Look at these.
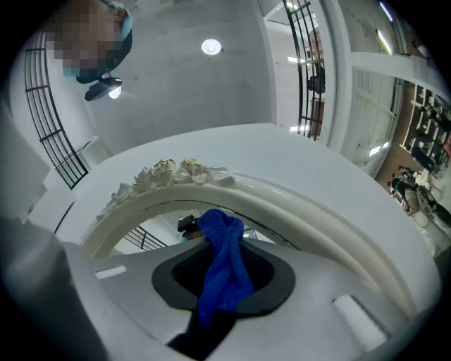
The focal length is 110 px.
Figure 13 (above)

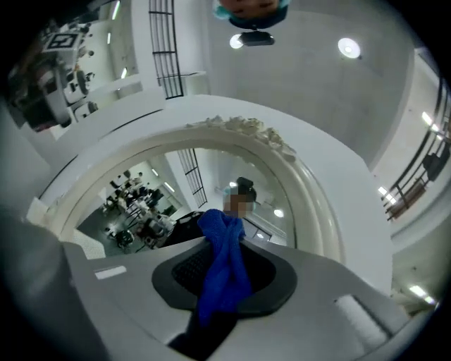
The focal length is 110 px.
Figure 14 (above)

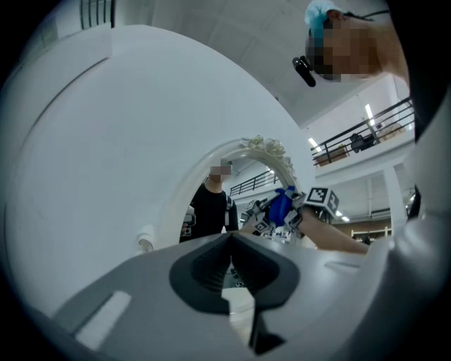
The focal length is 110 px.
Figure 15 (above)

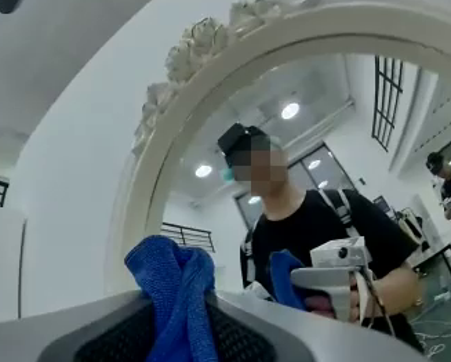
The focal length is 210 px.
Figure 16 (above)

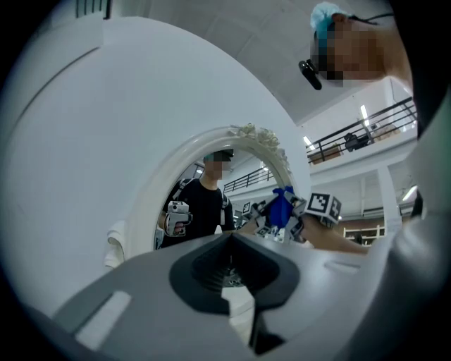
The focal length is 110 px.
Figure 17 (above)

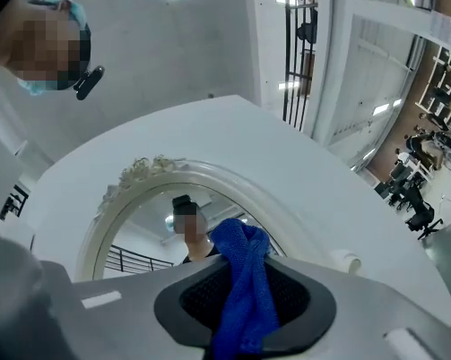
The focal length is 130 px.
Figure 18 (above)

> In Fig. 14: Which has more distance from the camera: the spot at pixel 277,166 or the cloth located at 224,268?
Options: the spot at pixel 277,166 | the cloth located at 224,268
the spot at pixel 277,166
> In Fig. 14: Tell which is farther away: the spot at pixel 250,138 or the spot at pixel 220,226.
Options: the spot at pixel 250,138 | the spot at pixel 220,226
the spot at pixel 250,138
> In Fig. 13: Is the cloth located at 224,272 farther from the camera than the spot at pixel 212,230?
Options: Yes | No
No
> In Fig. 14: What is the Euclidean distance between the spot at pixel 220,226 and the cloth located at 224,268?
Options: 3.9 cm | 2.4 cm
3.9 cm
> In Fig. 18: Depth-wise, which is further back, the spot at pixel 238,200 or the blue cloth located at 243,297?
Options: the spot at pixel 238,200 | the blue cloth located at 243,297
the spot at pixel 238,200
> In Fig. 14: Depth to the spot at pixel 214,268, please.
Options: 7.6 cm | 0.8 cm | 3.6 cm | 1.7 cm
7.6 cm
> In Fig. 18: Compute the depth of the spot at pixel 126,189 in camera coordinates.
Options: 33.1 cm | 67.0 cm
33.1 cm
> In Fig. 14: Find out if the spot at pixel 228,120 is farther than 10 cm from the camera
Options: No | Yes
Yes
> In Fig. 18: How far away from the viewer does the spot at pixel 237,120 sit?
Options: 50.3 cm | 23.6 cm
50.3 cm
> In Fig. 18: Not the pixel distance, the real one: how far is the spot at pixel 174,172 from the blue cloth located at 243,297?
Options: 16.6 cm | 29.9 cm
29.9 cm
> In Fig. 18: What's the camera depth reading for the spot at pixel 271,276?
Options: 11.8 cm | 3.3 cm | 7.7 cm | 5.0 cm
7.7 cm
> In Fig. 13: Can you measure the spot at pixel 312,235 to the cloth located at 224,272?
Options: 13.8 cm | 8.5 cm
8.5 cm
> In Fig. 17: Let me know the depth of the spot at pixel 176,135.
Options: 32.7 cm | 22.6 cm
22.6 cm
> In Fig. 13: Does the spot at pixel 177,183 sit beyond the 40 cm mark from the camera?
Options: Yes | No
No
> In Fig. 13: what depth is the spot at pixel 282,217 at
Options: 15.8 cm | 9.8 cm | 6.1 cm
9.8 cm
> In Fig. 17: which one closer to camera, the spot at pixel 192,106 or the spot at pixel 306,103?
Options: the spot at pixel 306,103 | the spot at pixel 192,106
the spot at pixel 192,106
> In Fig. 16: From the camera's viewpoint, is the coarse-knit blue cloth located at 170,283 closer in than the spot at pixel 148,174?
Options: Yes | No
Yes
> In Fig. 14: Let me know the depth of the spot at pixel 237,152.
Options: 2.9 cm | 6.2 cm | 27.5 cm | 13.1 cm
27.5 cm
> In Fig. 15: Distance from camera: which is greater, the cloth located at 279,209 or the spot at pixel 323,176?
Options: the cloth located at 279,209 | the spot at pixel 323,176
the spot at pixel 323,176
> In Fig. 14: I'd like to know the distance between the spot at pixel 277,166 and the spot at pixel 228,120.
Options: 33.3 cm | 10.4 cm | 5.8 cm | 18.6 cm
18.6 cm
